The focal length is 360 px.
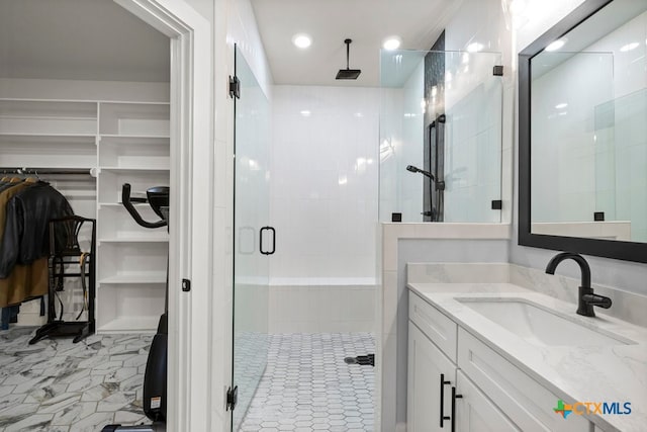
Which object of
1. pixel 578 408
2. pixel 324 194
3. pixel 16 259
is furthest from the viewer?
pixel 324 194

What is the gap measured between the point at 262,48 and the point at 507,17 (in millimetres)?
1968

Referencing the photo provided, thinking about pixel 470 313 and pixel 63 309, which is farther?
pixel 63 309

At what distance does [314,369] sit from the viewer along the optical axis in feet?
9.32

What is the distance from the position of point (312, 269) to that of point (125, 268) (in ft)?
6.43

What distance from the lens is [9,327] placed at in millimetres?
3480

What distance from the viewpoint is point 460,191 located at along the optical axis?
6.63 feet

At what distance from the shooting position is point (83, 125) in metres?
3.66

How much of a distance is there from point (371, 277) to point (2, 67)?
4155 mm

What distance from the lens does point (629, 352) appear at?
0.89m

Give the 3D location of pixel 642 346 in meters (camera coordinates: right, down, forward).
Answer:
(0.83, 0.34, 0.95)

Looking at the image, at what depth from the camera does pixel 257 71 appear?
2.85 meters

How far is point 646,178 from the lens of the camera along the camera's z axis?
1079 mm

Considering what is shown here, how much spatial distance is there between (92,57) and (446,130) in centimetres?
305

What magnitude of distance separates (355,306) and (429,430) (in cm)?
233

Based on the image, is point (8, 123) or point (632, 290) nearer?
point (632, 290)

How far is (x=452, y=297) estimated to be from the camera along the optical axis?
1.52 metres

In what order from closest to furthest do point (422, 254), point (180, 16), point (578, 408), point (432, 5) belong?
point (578, 408)
point (180, 16)
point (422, 254)
point (432, 5)

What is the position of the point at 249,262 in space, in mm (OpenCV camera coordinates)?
(-463, 290, 2258)

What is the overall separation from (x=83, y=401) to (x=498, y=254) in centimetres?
268

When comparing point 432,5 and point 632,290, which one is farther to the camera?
point 432,5

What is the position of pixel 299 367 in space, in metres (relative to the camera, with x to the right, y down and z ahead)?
(-0.19, 1.21, 2.89)

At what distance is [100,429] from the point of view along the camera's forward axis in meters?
2.06
